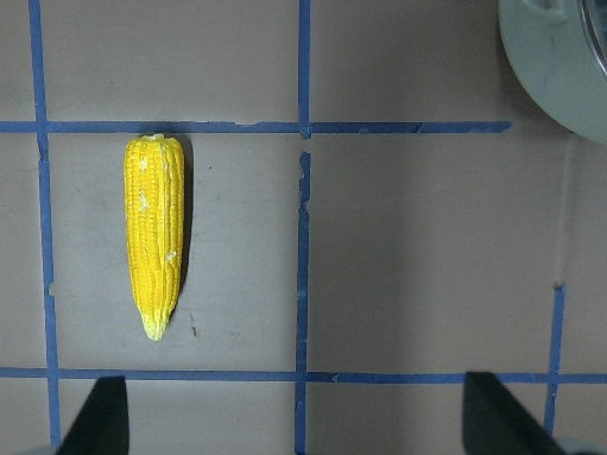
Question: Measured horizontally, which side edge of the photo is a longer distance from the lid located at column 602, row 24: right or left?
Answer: left

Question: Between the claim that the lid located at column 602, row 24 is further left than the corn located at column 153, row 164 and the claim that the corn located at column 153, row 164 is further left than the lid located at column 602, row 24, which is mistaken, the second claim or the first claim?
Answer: the first claim

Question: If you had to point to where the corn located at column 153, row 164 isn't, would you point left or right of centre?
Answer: right

